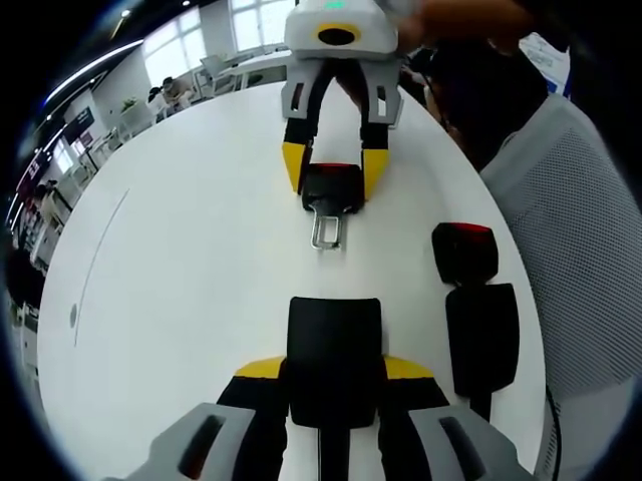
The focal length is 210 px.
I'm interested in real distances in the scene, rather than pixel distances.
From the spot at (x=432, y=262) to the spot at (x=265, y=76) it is 2.64m.
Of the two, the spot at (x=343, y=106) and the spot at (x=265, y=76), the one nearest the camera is the spot at (x=343, y=106).
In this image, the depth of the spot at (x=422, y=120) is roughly 0.29m.
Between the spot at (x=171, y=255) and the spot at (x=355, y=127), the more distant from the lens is the spot at (x=355, y=127).
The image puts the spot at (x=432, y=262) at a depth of 0.16m.
